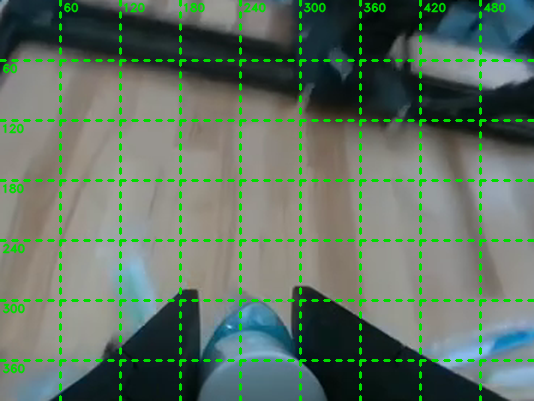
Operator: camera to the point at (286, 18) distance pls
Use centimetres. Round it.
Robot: 62 centimetres
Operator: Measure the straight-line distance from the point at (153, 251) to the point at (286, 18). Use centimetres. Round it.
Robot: 39 centimetres
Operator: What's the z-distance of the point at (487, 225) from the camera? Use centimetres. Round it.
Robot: 48 centimetres
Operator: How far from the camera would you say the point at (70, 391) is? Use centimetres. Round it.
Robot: 6 centimetres
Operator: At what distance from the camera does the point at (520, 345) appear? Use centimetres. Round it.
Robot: 40 centimetres
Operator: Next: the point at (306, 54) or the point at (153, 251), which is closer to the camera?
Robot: the point at (153, 251)
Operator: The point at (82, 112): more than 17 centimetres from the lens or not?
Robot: yep
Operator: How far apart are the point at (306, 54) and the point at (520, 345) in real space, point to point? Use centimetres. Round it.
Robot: 35 centimetres
